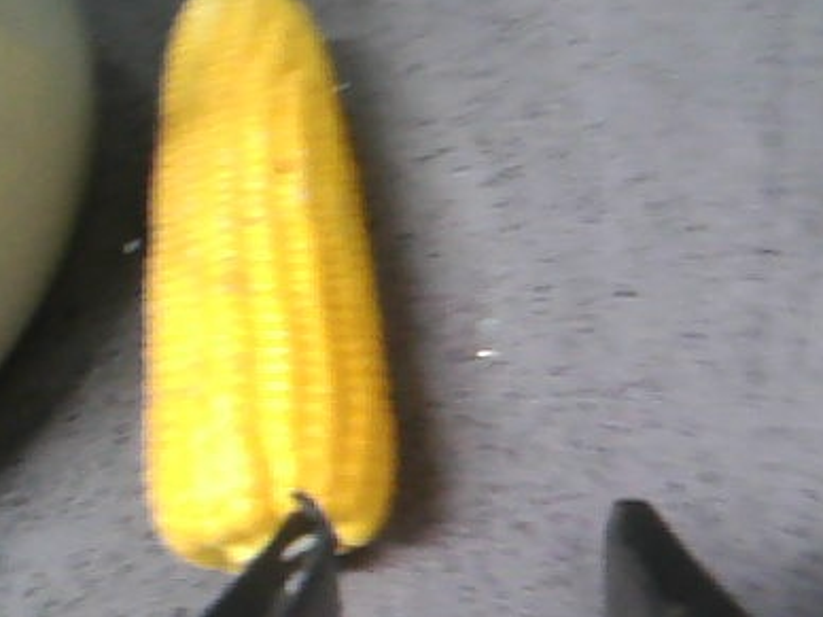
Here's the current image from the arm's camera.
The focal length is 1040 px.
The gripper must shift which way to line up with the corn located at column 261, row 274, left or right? left
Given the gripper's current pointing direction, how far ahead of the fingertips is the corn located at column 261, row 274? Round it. about 0.11 m
